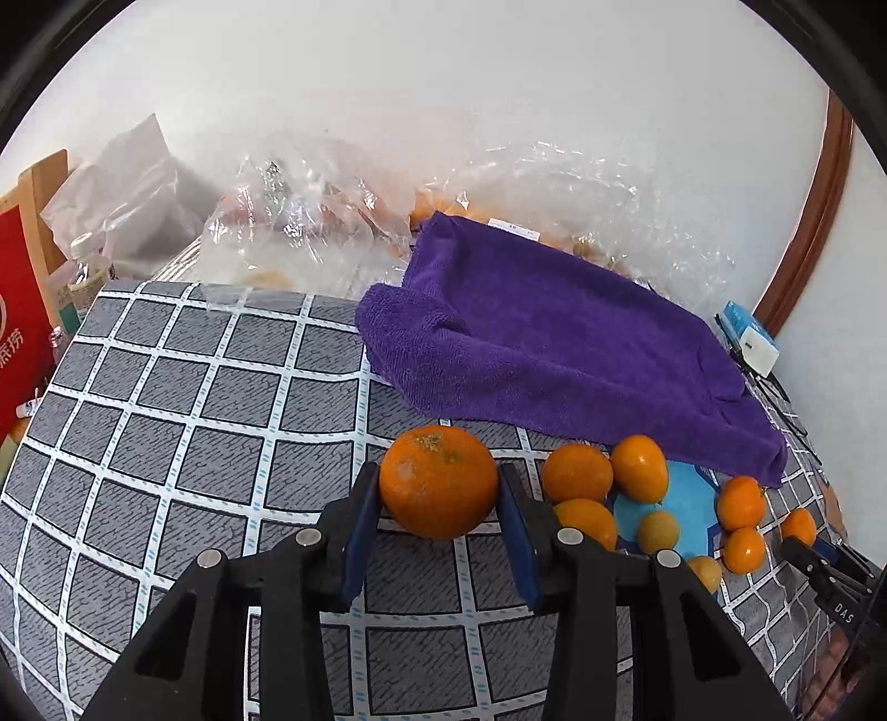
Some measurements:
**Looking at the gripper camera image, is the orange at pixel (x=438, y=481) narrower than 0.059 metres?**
Yes.

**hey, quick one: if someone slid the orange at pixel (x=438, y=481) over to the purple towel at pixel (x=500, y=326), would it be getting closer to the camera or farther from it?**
Farther.

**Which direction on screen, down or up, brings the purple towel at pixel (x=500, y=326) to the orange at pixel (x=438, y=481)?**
Down.

